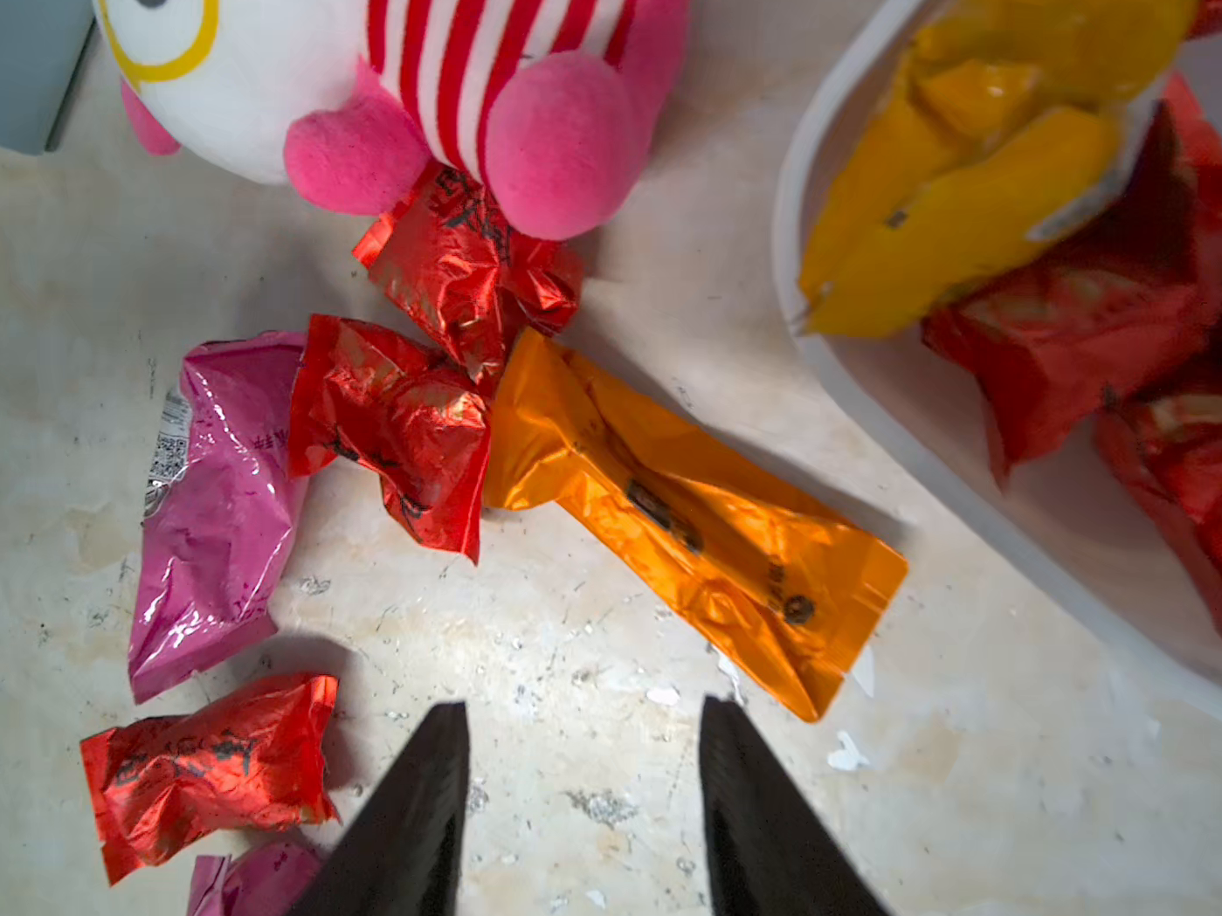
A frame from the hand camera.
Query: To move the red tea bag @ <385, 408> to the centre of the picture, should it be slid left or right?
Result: right
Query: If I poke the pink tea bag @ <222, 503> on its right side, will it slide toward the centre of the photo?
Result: no
